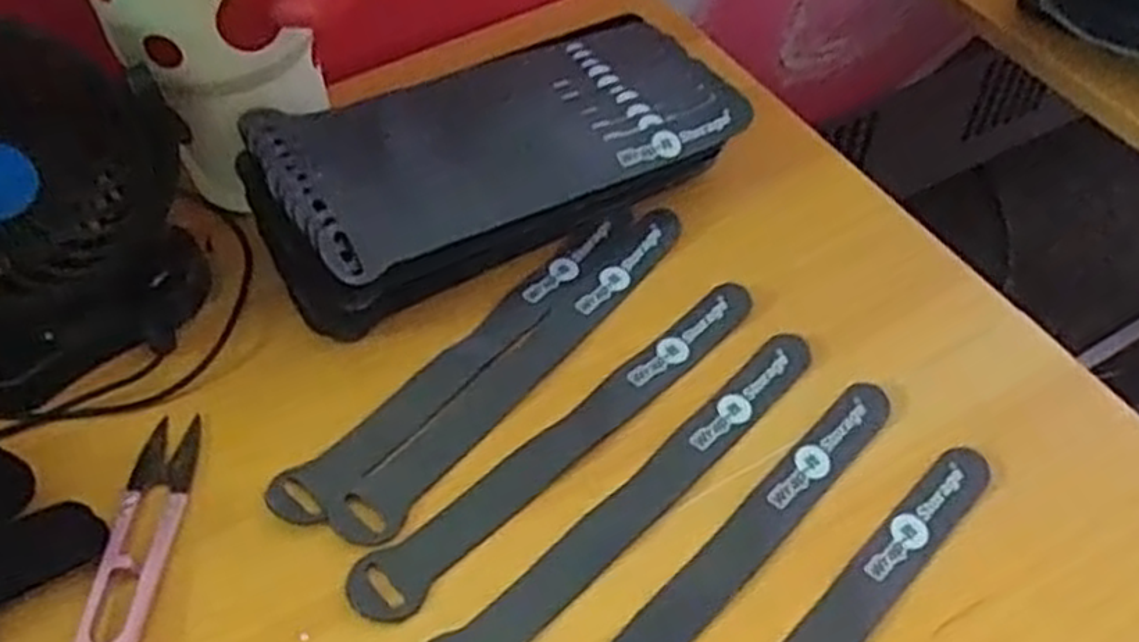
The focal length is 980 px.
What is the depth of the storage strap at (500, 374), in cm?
39.8
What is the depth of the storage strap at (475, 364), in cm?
39.7
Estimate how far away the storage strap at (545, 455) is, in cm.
37.8
